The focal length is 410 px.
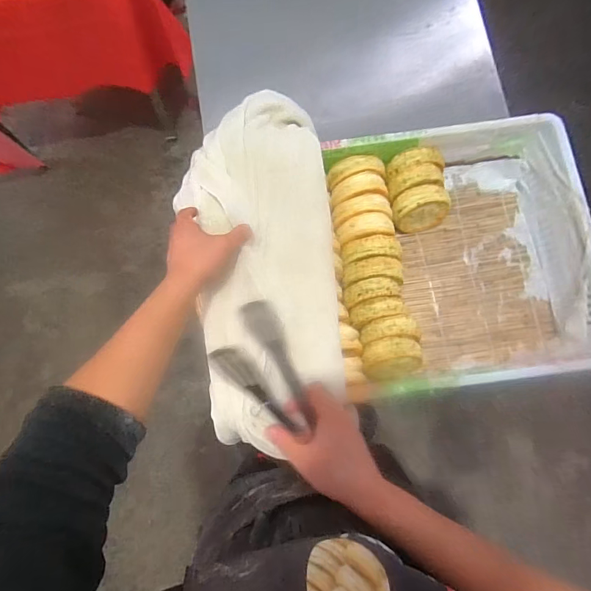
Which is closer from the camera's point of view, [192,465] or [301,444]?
[301,444]

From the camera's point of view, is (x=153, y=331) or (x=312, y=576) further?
(x=153, y=331)

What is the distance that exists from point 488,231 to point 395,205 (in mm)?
206

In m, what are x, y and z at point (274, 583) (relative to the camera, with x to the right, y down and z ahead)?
(-0.016, 0.206, 0.285)

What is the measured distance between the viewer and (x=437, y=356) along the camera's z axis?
0.74 m

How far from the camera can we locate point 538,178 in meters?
0.75

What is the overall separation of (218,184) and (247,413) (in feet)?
1.15

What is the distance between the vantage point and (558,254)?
72.3cm

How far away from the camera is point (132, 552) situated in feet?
4.16

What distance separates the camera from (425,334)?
0.75m

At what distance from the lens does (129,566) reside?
4.101 ft

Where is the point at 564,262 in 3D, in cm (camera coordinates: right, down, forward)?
(44.2, -5.3, 71.3)

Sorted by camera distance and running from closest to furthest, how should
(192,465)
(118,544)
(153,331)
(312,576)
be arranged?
(312,576), (153,331), (118,544), (192,465)

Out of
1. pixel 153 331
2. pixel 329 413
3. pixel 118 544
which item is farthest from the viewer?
pixel 118 544

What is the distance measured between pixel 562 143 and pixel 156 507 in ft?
4.86

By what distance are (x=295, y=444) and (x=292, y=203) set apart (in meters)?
0.35

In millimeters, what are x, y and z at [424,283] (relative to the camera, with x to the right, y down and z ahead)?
(230, -21, 753)

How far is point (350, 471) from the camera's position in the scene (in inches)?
17.19

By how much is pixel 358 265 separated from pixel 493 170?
1.153 ft

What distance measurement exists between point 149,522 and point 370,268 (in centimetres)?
121.7

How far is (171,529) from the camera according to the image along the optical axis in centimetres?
134.5

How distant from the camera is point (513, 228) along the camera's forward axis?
796mm

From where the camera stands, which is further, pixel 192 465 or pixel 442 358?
pixel 192 465
